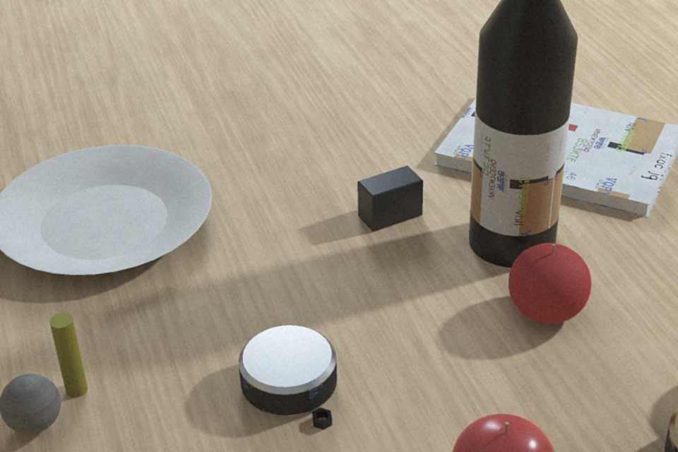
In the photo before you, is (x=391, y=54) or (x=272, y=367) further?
(x=391, y=54)

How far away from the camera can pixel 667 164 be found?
126.0 centimetres

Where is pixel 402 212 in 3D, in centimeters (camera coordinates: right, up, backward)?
(6.6, 1.4, -120.9)

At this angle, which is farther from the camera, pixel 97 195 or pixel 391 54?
pixel 391 54

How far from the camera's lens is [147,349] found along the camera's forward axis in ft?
3.513

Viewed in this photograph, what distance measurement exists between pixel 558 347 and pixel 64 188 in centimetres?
56.2

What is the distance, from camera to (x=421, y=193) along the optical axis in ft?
3.960

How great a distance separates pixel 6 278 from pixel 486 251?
18.79 inches

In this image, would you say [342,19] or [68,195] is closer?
[68,195]

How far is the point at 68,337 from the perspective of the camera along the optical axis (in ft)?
3.227

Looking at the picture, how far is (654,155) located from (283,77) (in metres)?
0.471

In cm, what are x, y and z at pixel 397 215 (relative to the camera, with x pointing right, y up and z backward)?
(6.1, 1.1, -120.8)

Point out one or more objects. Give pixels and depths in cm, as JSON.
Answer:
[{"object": "block", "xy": [390, 198], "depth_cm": 118.9}, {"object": "plate", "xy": [102, 209], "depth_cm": 124.3}]

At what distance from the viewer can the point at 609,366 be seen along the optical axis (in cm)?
103.8

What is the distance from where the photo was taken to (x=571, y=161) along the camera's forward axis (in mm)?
1269

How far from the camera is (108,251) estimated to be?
3.883 ft

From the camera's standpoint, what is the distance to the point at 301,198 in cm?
125.7

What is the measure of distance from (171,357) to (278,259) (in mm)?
168
